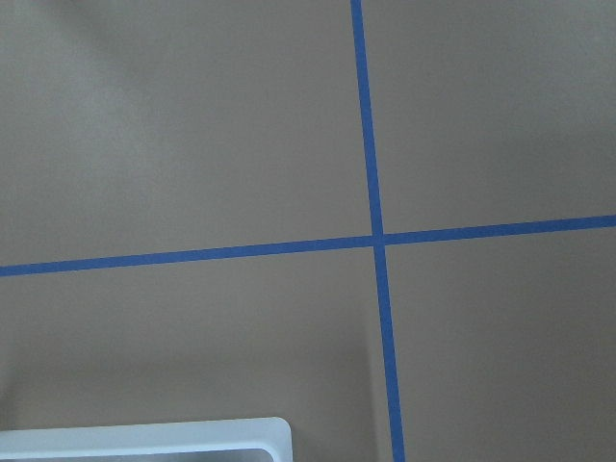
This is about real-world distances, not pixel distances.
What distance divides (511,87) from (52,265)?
467 mm

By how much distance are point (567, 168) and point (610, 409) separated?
205mm

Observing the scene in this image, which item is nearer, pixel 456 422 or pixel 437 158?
pixel 456 422

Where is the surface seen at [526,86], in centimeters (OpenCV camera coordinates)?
(19.9, -13.5, 40.9)

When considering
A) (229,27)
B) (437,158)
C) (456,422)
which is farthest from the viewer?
(229,27)

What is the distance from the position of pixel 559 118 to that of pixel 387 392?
288 mm

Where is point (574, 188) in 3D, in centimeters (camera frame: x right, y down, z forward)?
(23.3, -4.0, 39.3)

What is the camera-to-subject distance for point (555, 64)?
0.409 m

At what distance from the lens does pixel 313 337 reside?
0.399 meters

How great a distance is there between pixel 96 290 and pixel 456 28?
0.423 meters

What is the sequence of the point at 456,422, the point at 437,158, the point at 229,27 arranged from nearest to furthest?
the point at 456,422, the point at 437,158, the point at 229,27

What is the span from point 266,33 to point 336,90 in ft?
0.308

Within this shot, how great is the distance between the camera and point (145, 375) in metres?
0.411

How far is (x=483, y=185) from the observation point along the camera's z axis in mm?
401

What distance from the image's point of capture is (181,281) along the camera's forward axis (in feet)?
1.376

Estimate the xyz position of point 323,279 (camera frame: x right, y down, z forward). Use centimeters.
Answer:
(1.4, 4.2, 40.5)

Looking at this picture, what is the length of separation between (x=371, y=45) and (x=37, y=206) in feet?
1.197

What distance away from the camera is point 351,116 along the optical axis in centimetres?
42.3

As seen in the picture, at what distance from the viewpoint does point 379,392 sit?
1.268 feet

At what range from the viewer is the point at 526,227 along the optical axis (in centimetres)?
39.3

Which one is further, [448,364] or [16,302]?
[16,302]

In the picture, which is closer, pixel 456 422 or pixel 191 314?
pixel 456 422

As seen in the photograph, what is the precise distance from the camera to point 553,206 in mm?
392
